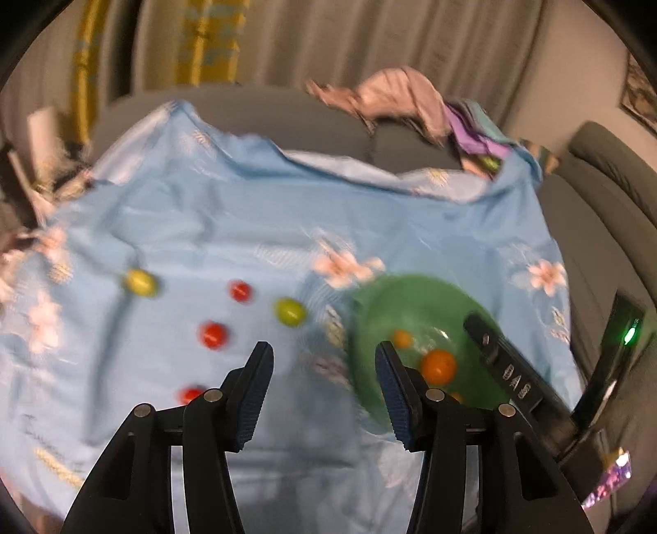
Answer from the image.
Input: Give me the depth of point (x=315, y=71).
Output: around 72.7 cm
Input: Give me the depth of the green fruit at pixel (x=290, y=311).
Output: around 29.2 cm
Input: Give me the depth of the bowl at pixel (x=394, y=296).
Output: around 31.2 cm
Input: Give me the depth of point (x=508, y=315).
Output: around 42.8 cm
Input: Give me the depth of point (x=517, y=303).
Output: around 46.5 cm
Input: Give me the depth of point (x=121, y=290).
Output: around 24.6 cm
